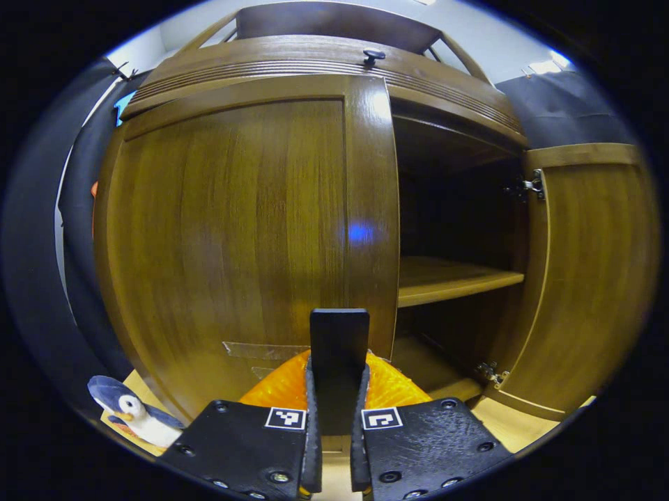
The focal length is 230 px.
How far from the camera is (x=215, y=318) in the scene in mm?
134

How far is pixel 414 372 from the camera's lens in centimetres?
38.5

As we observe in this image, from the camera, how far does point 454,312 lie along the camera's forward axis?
1.338 feet

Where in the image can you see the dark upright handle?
[339, 348]

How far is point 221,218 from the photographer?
12.7 cm

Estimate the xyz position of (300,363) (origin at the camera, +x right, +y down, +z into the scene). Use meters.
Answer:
(-0.021, 0.076, 0.115)

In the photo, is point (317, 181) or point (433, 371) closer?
point (317, 181)

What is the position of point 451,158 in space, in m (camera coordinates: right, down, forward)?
(0.194, -0.174, 0.306)

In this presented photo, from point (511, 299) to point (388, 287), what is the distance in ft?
0.913

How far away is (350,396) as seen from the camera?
79 mm

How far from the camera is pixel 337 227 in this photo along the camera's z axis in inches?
5.19

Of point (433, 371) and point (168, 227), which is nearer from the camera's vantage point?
point (168, 227)

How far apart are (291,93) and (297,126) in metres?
0.034

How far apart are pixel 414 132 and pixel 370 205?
0.173 meters

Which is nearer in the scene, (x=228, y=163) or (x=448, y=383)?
(x=228, y=163)

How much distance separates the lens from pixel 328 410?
0.068 m

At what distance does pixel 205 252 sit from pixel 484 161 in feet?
1.342

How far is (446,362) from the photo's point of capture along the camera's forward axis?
39.7 centimetres
